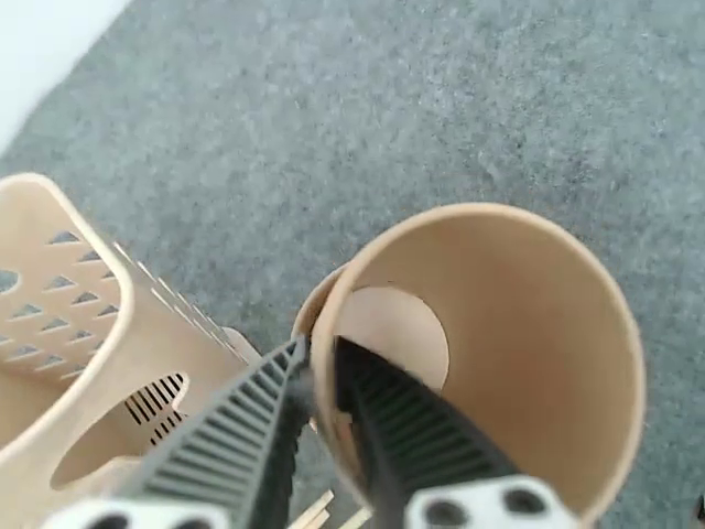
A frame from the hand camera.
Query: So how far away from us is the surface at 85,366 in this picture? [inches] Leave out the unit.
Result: 9.1
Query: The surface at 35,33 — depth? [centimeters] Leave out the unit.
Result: 39.0
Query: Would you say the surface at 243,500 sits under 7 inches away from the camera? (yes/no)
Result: yes
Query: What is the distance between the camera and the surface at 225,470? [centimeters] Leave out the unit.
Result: 8.4
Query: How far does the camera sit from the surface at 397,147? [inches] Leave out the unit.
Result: 13.0
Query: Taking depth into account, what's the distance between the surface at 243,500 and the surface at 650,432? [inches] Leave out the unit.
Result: 9.0
